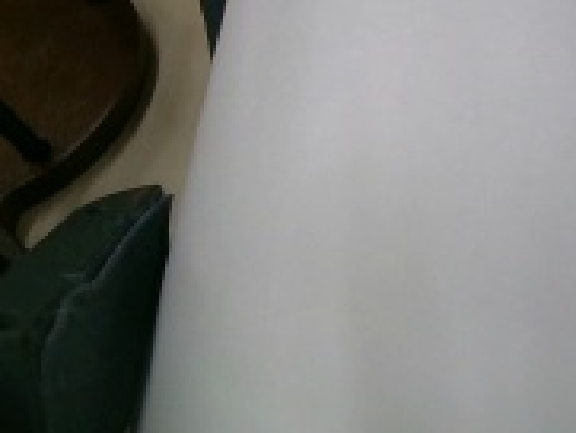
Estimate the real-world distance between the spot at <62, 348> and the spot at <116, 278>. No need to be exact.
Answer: 0.01m
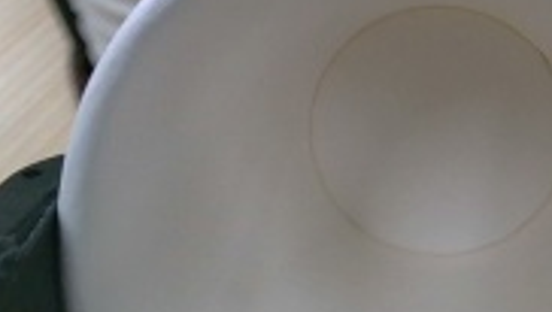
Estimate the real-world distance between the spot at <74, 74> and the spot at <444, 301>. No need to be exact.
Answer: 0.17m
